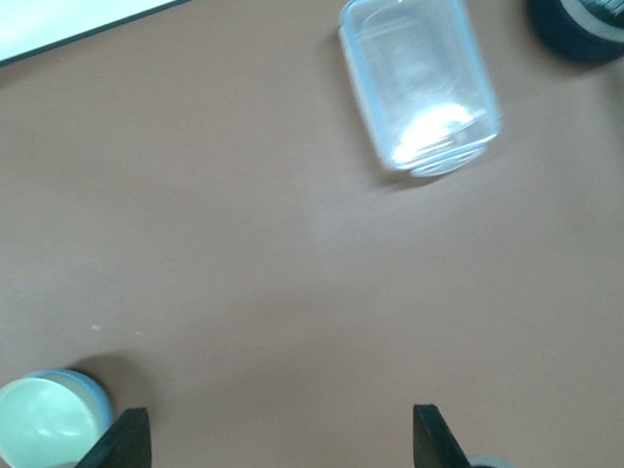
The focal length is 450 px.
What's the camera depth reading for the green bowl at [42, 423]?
Approx. 563mm
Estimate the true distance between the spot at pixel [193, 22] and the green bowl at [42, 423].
Approx. 554mm
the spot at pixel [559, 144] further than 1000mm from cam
Nope
